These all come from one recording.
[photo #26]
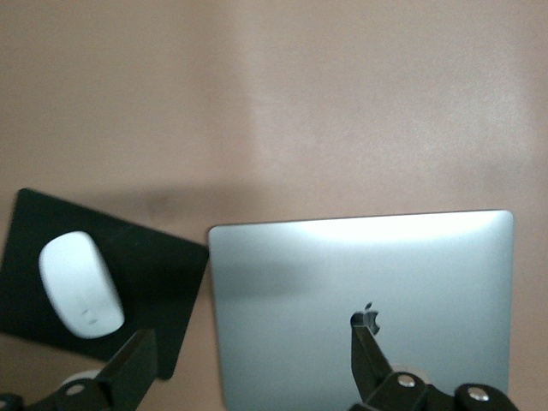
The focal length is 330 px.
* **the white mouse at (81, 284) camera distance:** 13 inches
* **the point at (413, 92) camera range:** 13 inches
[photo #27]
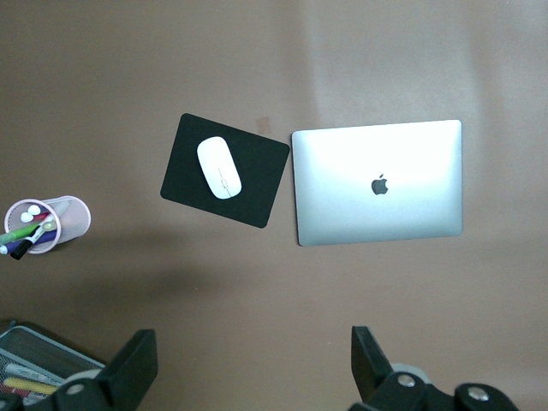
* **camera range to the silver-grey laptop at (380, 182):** 24 inches
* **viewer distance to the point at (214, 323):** 26 inches
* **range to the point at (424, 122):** 23 inches
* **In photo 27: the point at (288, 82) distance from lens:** 23 inches
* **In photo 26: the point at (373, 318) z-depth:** 13 inches
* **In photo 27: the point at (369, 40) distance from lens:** 23 inches
